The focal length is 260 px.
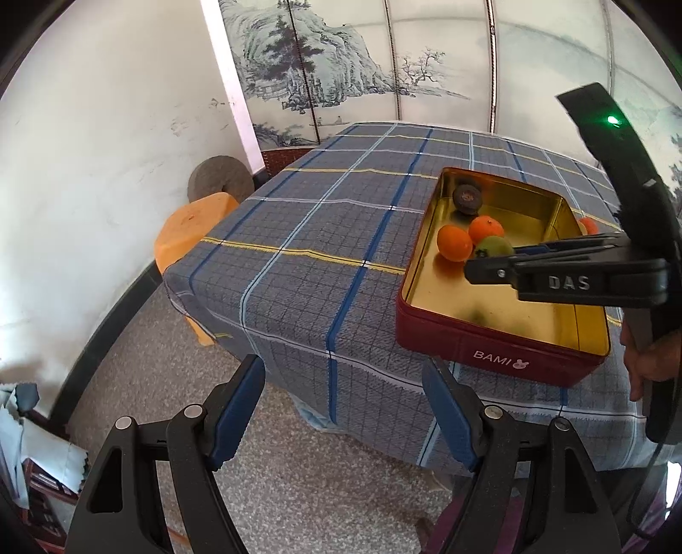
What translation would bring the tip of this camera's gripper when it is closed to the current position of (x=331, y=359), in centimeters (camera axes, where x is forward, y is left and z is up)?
(9.1, 0.9, -2.7)

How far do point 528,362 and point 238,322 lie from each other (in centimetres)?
27.2

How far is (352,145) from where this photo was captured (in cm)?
51.9

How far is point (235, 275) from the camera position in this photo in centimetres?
28.5

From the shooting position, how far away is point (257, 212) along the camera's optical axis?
14.84 inches

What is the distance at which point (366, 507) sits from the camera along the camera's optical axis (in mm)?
541

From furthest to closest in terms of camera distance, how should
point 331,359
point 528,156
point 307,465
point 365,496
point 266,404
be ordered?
point 266,404, point 307,465, point 365,496, point 528,156, point 331,359

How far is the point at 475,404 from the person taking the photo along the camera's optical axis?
74mm

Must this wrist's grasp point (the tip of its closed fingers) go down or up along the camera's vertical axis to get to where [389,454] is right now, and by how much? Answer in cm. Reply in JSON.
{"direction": "down", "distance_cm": 12.0}

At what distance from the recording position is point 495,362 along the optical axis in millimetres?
161

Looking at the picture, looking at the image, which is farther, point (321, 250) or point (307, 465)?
point (307, 465)

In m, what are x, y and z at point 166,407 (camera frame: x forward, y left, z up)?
(0.805, 0.706, -0.482)

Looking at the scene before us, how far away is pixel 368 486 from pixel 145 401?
959 millimetres

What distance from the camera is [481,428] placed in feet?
0.210

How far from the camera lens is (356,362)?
20.9 cm

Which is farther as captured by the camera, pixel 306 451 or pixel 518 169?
pixel 306 451

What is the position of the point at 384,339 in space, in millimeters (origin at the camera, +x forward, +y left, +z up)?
(206, -34, -41)

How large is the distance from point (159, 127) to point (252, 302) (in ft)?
4.791

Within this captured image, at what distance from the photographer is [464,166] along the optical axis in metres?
0.397

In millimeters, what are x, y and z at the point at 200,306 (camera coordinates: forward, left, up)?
(310, 187, -24)

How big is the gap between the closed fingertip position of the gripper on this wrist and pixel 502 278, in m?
0.111

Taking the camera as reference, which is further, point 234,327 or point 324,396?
point 234,327

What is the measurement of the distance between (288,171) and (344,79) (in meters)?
1.009

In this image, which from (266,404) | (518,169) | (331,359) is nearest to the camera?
(331,359)

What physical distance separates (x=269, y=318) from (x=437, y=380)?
7.30 inches

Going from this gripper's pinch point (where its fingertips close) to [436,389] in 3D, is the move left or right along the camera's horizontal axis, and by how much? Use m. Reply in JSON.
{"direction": "right", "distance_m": 0.037}

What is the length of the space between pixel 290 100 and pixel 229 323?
1.481 meters
